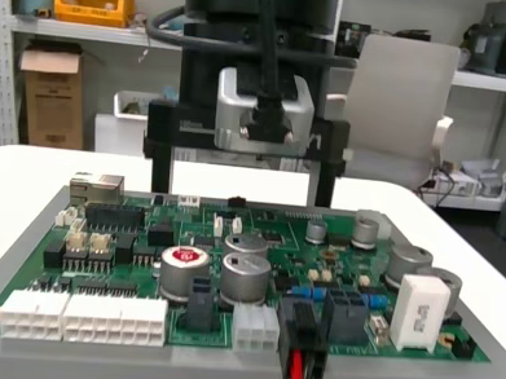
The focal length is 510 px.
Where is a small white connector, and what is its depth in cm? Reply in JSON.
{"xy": [250, 327], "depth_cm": 16.5}
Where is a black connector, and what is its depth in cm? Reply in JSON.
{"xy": [298, 322], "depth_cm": 16.0}
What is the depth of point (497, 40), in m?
2.704
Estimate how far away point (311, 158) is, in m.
0.278
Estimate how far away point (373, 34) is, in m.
2.496
